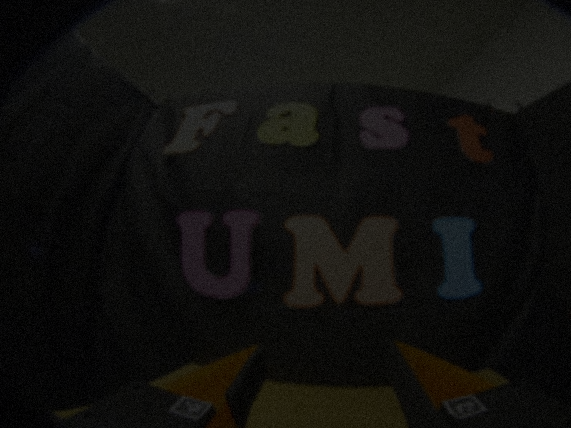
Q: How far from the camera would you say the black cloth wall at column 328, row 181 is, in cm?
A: about 71.7 centimeters
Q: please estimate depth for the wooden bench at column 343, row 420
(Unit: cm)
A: about 38.8 centimeters
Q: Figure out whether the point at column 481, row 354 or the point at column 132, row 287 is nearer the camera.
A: the point at column 481, row 354
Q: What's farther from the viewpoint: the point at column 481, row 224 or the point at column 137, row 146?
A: the point at column 137, row 146
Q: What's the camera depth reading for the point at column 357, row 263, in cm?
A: about 64.6 centimeters
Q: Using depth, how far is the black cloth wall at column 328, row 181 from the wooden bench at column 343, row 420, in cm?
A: about 75.5 centimeters
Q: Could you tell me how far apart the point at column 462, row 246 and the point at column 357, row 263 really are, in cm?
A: about 34.4 centimeters
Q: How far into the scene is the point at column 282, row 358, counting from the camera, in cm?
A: about 62.5 centimeters
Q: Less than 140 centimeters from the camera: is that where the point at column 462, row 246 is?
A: yes
